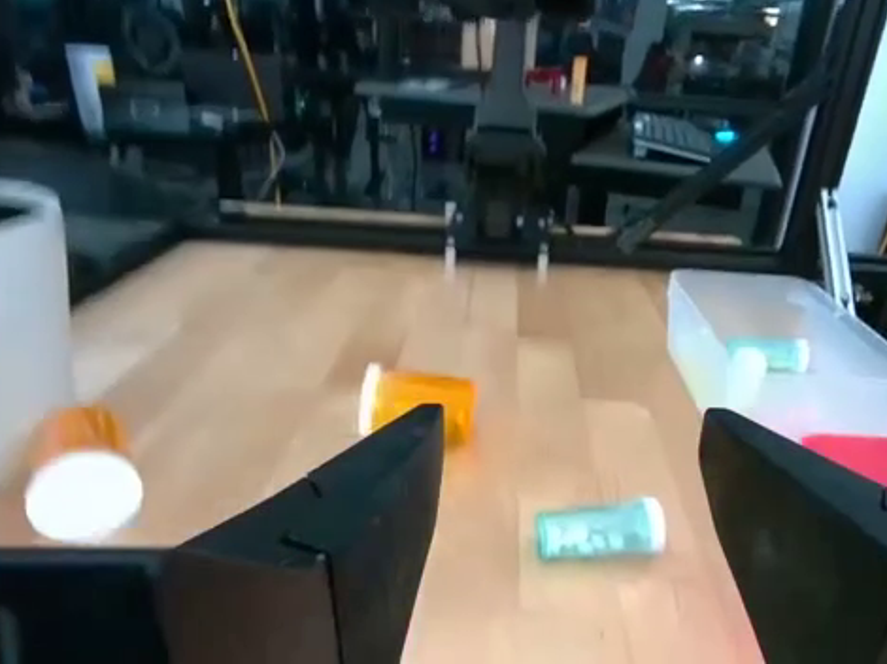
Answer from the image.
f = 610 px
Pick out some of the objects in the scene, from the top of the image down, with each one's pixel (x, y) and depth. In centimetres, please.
1. black keyboard: [653, 134], 116.7 cm
2. teal pill bottle: [791, 355], 48.9 cm
3. orange pill bottle: [385, 395], 38.0 cm
4. orange pill bottle: [83, 485], 28.7 cm
5. teal pill bottle: [635, 527], 30.5 cm

